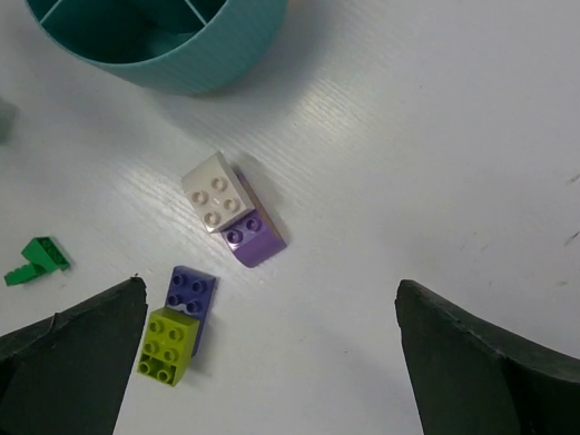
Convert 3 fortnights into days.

42 days

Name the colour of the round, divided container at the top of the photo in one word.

Teal

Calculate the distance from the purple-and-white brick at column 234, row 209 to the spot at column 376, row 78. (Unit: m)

0.130 m

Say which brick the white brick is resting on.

The white brick is resting on a purple brick.

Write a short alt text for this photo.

Colourful toy bricks and a round divided container sit on a pale surface, with two black gripper fingers at the bottom.

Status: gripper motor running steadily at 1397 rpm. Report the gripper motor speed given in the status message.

The gripper motor is running at 1397 rpm.

